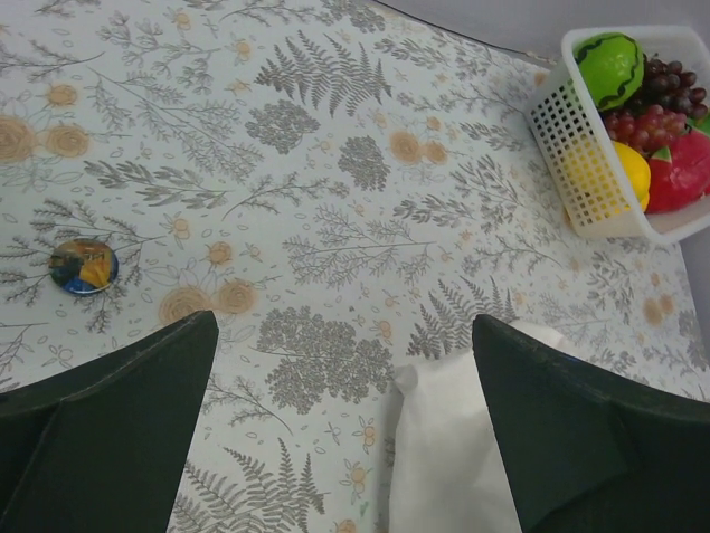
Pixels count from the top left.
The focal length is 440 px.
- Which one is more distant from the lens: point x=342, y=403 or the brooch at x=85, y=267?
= point x=342, y=403
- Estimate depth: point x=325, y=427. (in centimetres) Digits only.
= 36.7
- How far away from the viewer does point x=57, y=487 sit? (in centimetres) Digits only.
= 6.8
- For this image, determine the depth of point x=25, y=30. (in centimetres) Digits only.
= 33.8
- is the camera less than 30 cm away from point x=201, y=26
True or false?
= False
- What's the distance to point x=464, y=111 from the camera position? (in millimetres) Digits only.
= 540
